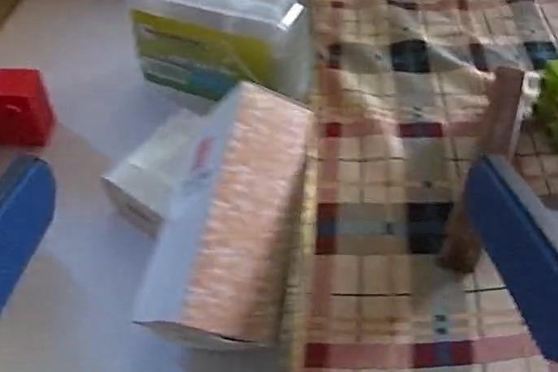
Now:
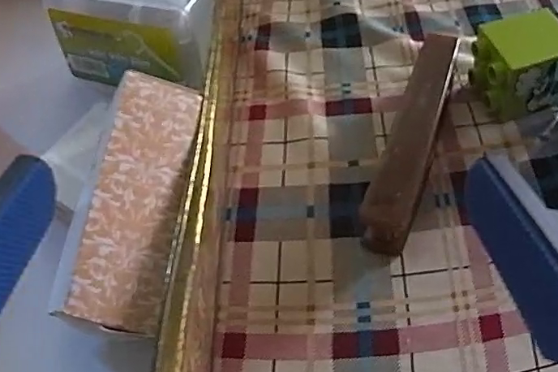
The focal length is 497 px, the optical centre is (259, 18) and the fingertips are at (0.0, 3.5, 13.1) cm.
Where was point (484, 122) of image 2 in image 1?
[545, 151]
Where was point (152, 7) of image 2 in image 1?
[250, 19]
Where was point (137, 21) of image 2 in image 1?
[231, 31]
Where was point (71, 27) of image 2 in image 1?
[155, 30]
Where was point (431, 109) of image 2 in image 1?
[506, 137]
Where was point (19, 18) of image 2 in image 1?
[82, 14]
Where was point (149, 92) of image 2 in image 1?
[265, 104]
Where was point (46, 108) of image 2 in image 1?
[114, 110]
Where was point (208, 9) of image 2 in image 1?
[305, 26]
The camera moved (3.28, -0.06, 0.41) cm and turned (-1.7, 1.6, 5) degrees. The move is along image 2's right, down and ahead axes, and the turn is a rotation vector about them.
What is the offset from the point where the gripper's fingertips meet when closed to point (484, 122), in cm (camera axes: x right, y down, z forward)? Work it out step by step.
In image 1: (545, 151)
Lens distortion: too large to triangulate
Depth by eye ≈ 19.5 cm
Right of the camera ≈ 9.7 cm
Down from the camera ≈ 4.5 cm
Offset = (right, down, depth) − fingertips = (9.7, 4.5, 19.5) − (0.0, 3.5, 13.1) = (9.7, 1.0, 6.4) cm
Between the fingers? no
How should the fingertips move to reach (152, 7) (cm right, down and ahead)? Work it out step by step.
In image 1: (250, 19)
Lens distortion: small
Corrected for the turn = (250, 19) rotated by (1.7, -1.6, -5) degrees = (236, 6)
Shift in x = 236 − 152 = 84 px
Pixels from centre = 236 − 259 = -23 px
Depth = (focal length × move right − pixels from centre × move ahead) / shift = (497 × 3.28 − (-23) × 0.41) / 84 = (1630.16 − (-9.43)) / 84 = 1639.59 / 84 = 19.5 cm
Right of the camera = (x − centre x) × depth / focal length = (152 − 259) × 19.5 / 497 = -4.2 cm
Down from the camera = (y − centre y) × depth / focal length = (7 − 18) × 19.5 / 497 = -0.4 cm
Offset = (right, down, depth) − fingertips = (-4.2, -0.4, 19.5) − (0.0, 3.5, 13.1) = (-4.2, -3.9, 6.4) cm
Between the fingers? no
